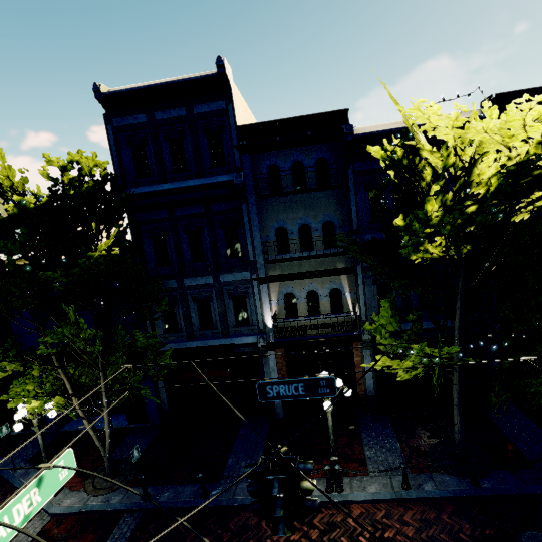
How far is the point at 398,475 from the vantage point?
9.86m

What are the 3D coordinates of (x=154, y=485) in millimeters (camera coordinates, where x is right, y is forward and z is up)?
(-4001, 11263, -7403)

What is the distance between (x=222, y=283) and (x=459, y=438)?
1022 cm

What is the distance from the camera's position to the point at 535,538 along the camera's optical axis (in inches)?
293

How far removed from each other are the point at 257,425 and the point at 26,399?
8.21m

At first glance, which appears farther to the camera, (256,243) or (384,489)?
(256,243)

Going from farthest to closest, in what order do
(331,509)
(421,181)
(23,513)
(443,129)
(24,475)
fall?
(24,475), (331,509), (421,181), (443,129), (23,513)

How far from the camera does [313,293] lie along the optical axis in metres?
13.7

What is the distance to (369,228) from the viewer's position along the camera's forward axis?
12593 mm

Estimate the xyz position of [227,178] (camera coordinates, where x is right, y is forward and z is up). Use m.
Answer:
(-1.68, 12.89, 3.68)

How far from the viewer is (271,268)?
13.6 meters

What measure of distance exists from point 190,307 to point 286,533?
11.1 m

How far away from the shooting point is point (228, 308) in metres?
14.1

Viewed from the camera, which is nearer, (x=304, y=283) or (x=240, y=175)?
(x=240, y=175)

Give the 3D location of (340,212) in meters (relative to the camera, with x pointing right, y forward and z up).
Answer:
(2.86, 12.88, 2.38)

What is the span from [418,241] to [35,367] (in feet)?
38.4

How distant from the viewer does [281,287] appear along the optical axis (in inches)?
539

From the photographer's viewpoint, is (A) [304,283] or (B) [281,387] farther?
(A) [304,283]

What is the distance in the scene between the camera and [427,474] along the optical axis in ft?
31.9

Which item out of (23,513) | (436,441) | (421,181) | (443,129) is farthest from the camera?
(436,441)

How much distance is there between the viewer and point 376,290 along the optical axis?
1291cm

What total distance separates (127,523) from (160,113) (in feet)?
47.0

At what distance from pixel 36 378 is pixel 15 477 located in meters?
6.01
